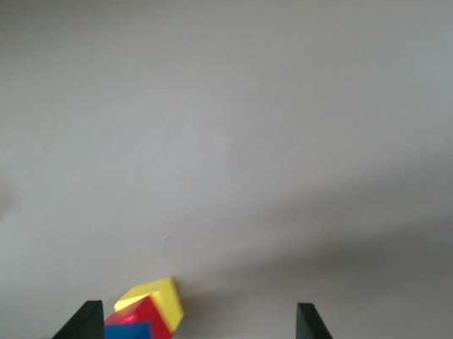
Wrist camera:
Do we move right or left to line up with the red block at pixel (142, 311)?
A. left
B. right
A
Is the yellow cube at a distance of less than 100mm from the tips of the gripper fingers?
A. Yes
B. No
B
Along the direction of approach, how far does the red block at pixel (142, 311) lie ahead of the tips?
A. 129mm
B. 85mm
A
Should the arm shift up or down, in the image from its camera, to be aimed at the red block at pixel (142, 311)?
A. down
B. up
A
